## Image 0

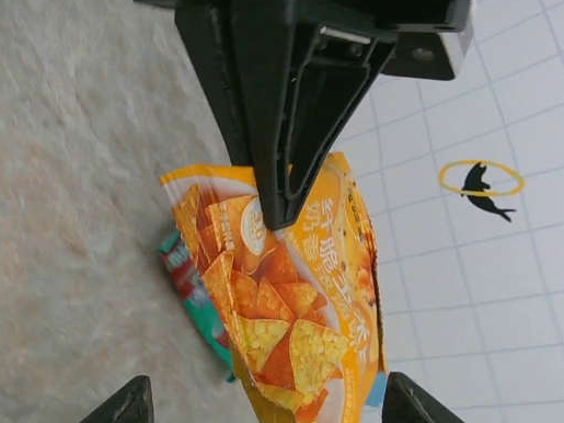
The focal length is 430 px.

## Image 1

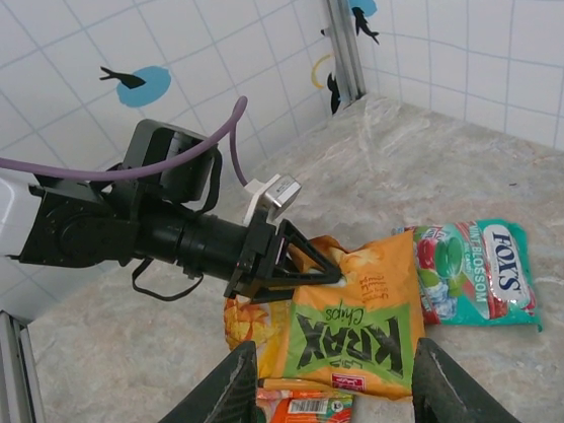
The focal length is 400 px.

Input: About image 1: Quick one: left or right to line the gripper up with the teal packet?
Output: Right.
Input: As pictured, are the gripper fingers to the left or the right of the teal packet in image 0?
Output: Right.
